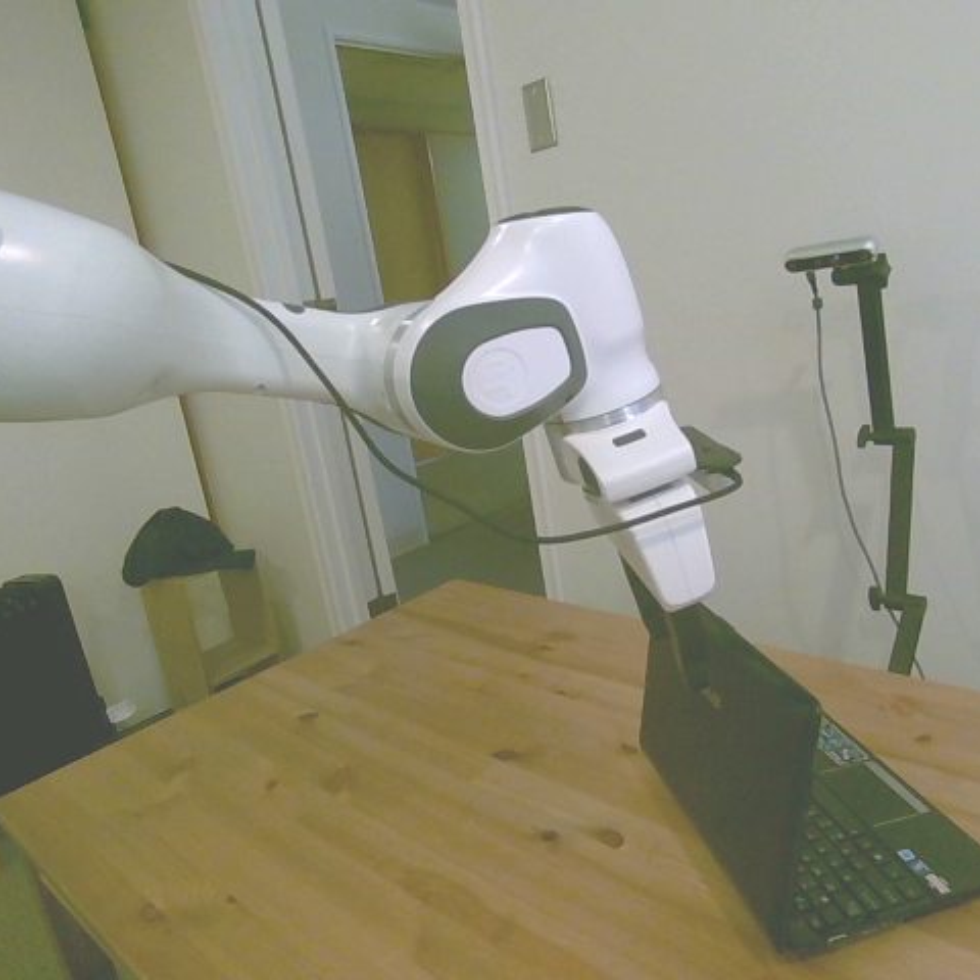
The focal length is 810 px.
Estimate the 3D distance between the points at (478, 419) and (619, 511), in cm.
10.6
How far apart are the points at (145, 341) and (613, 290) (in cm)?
26.4
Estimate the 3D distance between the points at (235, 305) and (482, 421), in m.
0.176
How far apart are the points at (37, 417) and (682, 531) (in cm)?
34.6
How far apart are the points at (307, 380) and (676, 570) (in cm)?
27.1
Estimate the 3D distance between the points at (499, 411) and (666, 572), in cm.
14.4
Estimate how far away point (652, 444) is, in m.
0.509
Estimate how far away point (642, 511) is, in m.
0.498
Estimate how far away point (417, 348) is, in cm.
45.9
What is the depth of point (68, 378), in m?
0.367
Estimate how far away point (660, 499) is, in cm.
50.1
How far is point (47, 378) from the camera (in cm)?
36.2
